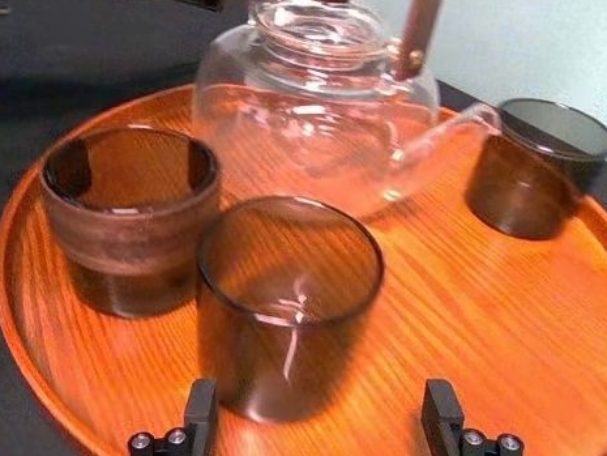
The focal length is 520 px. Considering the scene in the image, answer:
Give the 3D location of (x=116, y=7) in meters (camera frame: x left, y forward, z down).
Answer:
(0.202, 0.557, -0.238)

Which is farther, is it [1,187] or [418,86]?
[1,187]

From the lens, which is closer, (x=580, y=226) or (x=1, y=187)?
(x=1, y=187)

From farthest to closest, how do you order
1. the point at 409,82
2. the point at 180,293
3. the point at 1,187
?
the point at 1,187 → the point at 409,82 → the point at 180,293

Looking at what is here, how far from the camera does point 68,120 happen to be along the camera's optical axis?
359 millimetres

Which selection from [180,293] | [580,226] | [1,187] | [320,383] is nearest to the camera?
[320,383]

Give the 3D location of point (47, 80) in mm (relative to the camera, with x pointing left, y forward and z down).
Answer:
(201, 403, -116)

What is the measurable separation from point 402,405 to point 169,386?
9.3 cm

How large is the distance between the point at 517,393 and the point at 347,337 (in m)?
0.094

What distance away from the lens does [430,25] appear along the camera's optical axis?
9.23 inches

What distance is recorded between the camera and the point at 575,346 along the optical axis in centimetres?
24.0

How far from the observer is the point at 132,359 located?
20.6 centimetres

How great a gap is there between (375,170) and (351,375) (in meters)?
0.106

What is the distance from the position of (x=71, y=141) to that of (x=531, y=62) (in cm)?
38.4

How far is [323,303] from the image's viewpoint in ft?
0.729

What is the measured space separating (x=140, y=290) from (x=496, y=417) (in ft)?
0.503

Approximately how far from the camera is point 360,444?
0.189m

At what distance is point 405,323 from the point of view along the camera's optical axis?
240 mm

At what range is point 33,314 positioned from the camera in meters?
0.217

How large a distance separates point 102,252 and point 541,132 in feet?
0.838

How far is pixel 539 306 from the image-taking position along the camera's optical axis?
0.851 ft

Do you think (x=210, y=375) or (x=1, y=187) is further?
(x=1, y=187)

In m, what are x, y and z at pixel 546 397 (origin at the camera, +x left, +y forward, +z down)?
(-0.103, 0.215, 0.072)
